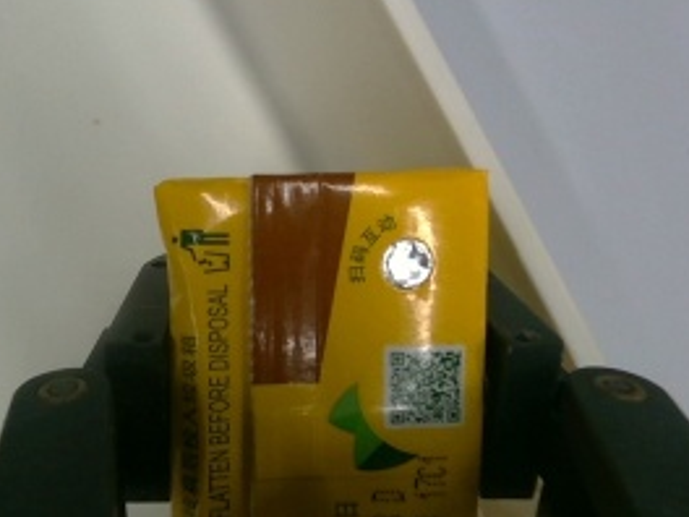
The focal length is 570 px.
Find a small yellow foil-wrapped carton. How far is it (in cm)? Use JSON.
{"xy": [327, 265], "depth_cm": 7.4}
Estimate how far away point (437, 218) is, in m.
0.074
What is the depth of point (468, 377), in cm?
7.6
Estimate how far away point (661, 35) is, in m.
0.179
